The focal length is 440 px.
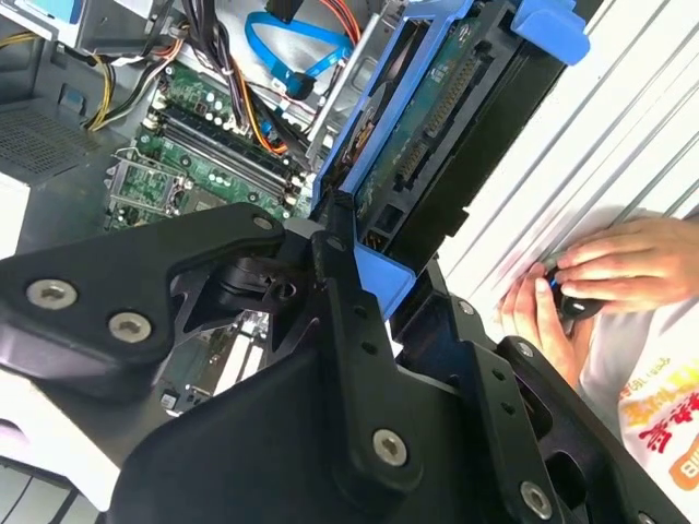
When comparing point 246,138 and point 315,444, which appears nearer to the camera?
point 315,444

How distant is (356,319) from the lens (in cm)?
8.7

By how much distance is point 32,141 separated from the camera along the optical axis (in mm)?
347

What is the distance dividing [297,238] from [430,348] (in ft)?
0.16

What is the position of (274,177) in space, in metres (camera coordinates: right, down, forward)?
(-0.072, -0.082, 0.429)

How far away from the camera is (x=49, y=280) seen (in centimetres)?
6.5

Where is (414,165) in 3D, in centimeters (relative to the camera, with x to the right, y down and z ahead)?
(1.9, -2.7, 12.3)

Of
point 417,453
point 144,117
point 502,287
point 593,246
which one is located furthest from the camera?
point 502,287

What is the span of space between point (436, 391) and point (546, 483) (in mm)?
25

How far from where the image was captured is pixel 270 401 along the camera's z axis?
6.9 centimetres

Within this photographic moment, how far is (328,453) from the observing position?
0.07m

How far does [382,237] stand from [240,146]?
1.063 ft

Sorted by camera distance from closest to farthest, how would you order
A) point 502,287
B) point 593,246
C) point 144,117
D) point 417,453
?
1. point 417,453
2. point 144,117
3. point 593,246
4. point 502,287

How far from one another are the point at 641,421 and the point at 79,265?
30.21 inches

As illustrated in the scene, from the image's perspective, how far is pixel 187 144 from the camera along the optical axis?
0.42 meters

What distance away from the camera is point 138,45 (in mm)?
320

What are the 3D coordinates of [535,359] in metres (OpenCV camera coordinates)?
(0.050, 0.026, 0.114)

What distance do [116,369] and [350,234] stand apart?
7.6 cm

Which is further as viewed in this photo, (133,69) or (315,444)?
(133,69)

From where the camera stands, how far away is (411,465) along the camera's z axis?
0.202ft

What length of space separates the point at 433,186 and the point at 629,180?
0.43 metres

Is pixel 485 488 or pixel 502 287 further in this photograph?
pixel 502 287

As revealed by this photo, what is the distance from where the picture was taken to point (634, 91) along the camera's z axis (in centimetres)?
40.8
